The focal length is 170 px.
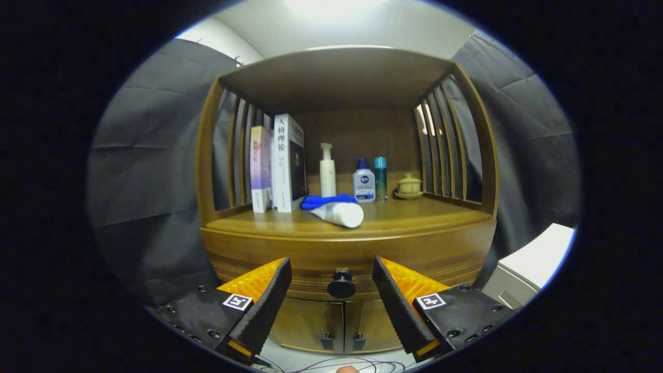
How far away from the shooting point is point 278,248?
0.230 metres

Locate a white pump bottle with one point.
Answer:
[327, 172]

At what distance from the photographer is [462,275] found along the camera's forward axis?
0.208m

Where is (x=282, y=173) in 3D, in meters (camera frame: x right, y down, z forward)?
(-0.122, -0.053, 0.372)

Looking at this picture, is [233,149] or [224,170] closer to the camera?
[233,149]

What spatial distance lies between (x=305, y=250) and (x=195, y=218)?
74.4 cm

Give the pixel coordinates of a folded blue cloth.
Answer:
(327,200)

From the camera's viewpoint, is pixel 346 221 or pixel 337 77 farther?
pixel 337 77

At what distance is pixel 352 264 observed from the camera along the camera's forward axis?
8.72 inches

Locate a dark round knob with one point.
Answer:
(341, 286)

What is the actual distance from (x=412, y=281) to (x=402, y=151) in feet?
1.744

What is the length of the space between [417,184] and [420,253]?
0.963 ft

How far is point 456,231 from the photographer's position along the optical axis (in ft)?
0.673

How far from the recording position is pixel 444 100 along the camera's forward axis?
0.307 meters

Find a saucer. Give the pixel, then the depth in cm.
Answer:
(409, 196), 45.2 cm

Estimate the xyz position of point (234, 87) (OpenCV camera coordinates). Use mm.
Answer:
(-259, -312, 293)

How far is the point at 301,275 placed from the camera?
23.0 cm

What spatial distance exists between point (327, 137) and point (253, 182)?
0.314 m

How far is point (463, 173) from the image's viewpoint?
0.965 ft

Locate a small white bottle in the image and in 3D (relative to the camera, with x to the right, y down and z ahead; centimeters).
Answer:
[364,182], at (7.7, -3.3, 44.8)

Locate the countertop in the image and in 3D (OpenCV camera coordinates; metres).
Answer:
[414,220], at (0.130, 0.051, 0.256)

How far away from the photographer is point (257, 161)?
0.366m

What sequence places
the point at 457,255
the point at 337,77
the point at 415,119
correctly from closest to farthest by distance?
1. the point at 457,255
2. the point at 337,77
3. the point at 415,119
